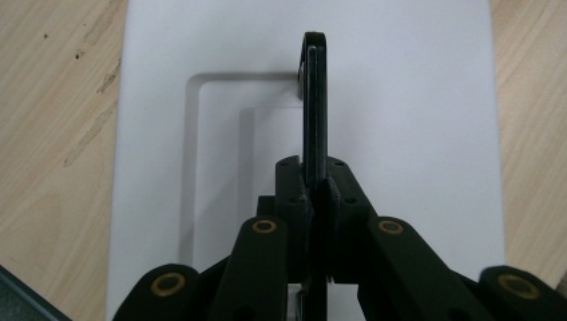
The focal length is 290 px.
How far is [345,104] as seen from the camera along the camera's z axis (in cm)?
15.9

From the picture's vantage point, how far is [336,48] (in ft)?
0.525

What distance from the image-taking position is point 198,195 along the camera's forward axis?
0.159 meters

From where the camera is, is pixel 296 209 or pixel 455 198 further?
pixel 455 198

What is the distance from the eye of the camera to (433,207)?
154mm

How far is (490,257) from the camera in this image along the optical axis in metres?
0.153

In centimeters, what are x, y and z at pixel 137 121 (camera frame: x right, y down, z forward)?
(-8.2, -2.2, 16.2)

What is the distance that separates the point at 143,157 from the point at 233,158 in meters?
0.050

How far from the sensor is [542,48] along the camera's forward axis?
6.31 inches

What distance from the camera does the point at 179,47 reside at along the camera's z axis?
16.3cm

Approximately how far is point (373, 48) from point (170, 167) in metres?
0.130

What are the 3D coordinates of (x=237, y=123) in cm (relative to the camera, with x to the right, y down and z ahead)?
(-2.6, -2.1, 16.1)

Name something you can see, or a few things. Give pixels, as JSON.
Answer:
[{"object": "black handle", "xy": [314, 106]}]

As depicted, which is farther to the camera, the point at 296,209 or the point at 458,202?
the point at 458,202

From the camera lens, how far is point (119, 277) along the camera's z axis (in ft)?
0.504
